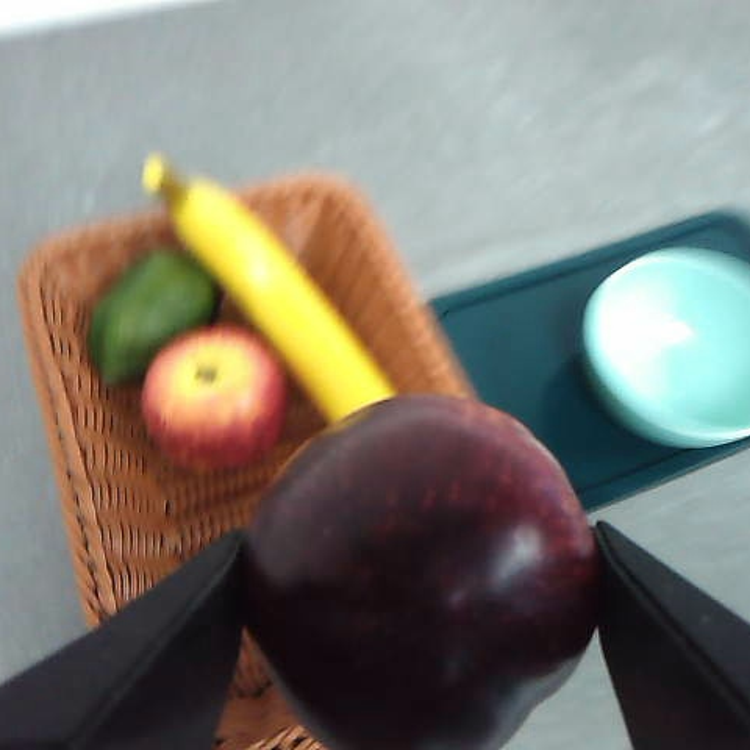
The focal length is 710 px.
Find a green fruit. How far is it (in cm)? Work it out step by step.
Position in the image: (150, 307)
Opposite edges: (92, 356), (201, 267)
Size in the image = sqrt((201 - 92)^2 + (356 - 267)^2) = 141 px
Real size ≈ 7.3 cm
Distance from the camera = focal length * real size / size in the image = 710 * 7.3 / 141 = 36.8 cm
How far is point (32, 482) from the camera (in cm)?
38.5
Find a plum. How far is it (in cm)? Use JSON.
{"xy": [425, 571], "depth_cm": 9.5}
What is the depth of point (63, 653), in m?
0.083
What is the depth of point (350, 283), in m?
0.420
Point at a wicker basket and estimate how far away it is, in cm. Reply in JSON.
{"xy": [69, 471], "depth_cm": 32.9}
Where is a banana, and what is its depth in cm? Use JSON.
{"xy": [278, 299], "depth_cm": 38.2}
